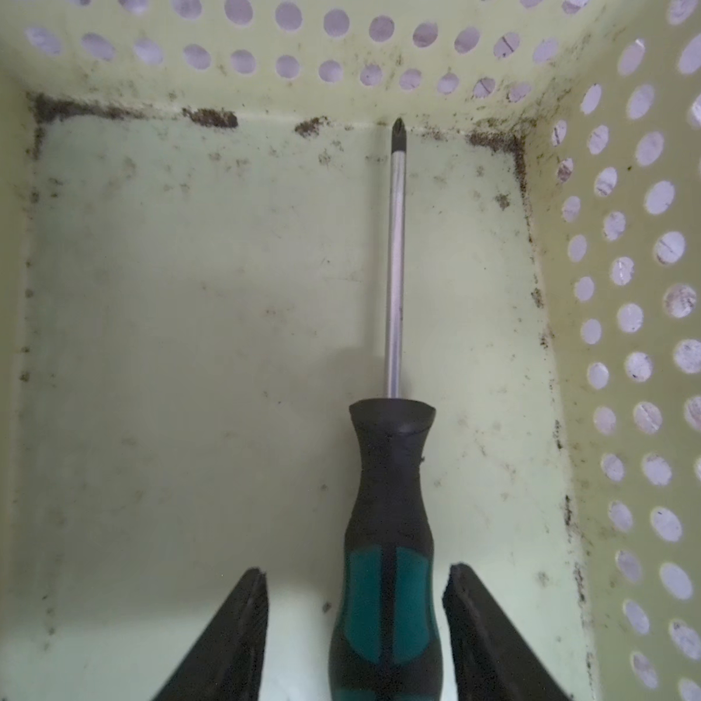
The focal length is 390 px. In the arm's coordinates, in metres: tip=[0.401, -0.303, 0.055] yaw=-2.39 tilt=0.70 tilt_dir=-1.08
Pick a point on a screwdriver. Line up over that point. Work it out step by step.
Screwdriver: pixel (385, 648)
Going straight down, the gripper lands at: (352, 568)
Error right in the image ≈ 0.006 m
Error up in the image ≈ -0.015 m
Image right, in the arm's axes = (cos(yaw), sin(yaw)) = (cos(-2.39), sin(-2.39)) = (-0.731, -0.683)
Image up, in the arm's axes = (-sin(yaw), cos(yaw)) = (0.683, -0.731)
Move = error right × image right + error up × image up = 0.006 × (-0.731, -0.683) + (-0.015) × (0.683, -0.731) = (-0.015, 0.007) m
Goal = tip + move = (0.401, -0.303) + (-0.015, 0.007) = (0.386, -0.296) m
Length of the move = √((-0.015)² + 0.007²) = 0.017 m
Lined up before moving (within 0.02 m)? 0.017 < 0.02, so yes
